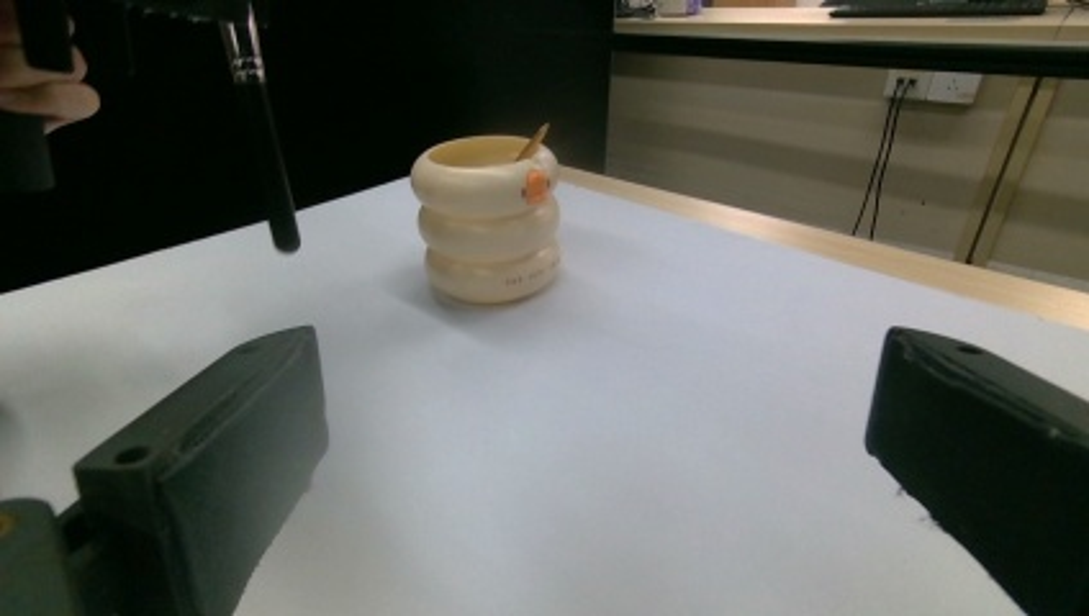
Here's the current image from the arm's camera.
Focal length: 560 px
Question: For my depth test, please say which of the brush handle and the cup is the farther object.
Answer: The cup.

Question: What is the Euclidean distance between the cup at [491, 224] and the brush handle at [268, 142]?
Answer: 16 cm.

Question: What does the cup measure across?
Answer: 10 cm.

